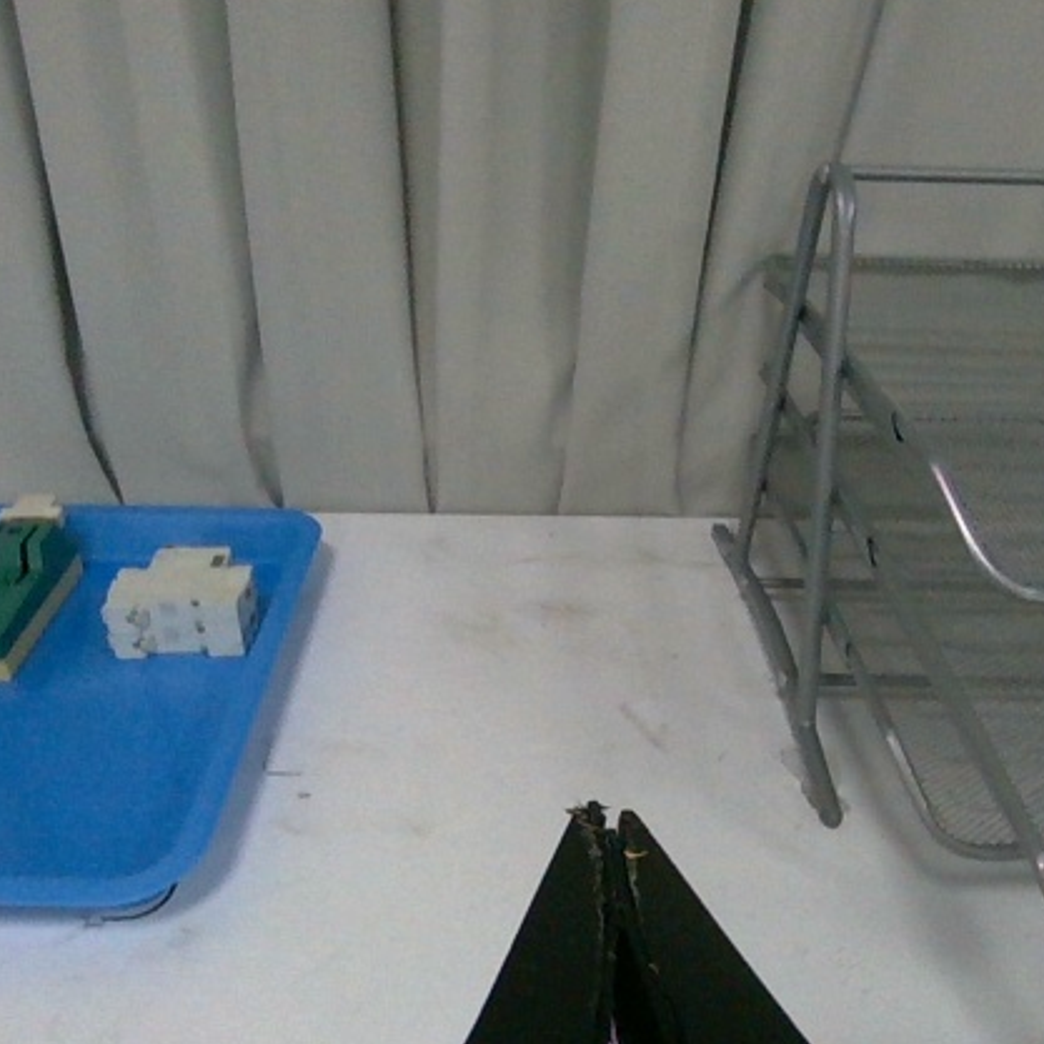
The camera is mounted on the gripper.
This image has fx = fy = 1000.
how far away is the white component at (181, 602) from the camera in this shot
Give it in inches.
21.7
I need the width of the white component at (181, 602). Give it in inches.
3.3
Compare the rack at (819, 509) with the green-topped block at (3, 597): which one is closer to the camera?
rack
